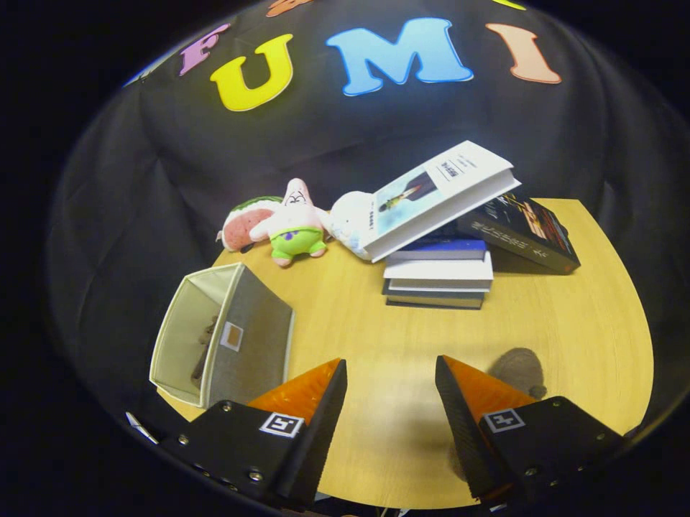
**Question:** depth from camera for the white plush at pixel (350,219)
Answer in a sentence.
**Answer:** The white plush at pixel (350,219) sits about 0.465 m away.

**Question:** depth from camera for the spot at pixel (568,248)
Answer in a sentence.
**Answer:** The spot at pixel (568,248) sits about 0.279 m away.

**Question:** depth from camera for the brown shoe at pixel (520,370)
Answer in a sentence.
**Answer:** The brown shoe at pixel (520,370) sits about 0.184 m away.

